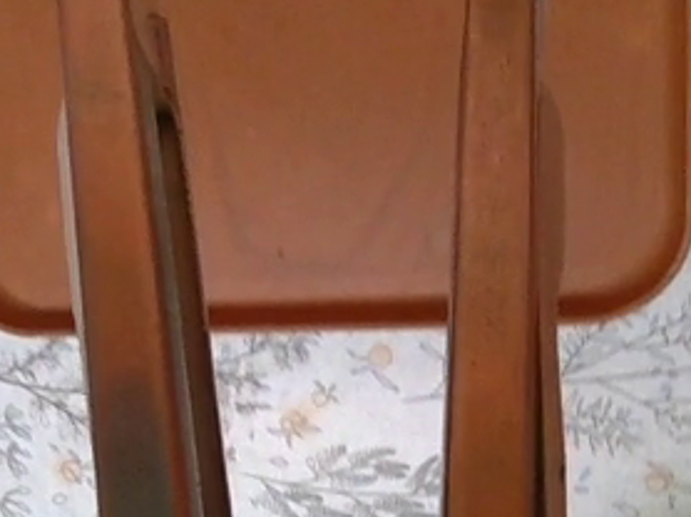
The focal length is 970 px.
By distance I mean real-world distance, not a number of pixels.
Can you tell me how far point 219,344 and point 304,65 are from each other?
107mm

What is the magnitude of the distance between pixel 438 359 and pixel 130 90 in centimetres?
26.7

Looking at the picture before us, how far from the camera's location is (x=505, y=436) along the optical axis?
7.9 cm

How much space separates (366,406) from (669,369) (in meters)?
0.106

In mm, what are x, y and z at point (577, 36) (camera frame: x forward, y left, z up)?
(317, -75, 71)

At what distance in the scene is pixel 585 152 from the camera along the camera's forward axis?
0.322 meters

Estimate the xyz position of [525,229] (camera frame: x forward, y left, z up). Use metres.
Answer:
(0.084, -0.015, 0.002)

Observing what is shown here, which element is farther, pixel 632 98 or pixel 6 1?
pixel 6 1

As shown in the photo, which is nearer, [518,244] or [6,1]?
[518,244]

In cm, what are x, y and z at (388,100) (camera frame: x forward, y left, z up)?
(33.1, -1.4, 5.3)

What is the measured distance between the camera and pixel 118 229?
3.39 inches

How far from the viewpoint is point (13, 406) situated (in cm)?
38.1

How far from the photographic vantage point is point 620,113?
0.318 meters

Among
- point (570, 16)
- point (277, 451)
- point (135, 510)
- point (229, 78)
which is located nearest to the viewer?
point (135, 510)

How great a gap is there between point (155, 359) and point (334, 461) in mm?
286

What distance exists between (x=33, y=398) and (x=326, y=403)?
4.68 inches

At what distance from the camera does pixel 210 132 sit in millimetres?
344

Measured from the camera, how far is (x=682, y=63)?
313 mm

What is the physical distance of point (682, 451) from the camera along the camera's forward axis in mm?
336

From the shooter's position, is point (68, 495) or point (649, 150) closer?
point (649, 150)

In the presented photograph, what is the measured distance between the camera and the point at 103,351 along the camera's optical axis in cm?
8.3

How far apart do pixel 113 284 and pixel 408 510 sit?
0.954 feet

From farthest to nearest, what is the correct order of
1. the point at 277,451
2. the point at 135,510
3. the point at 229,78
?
the point at 277,451 > the point at 229,78 > the point at 135,510
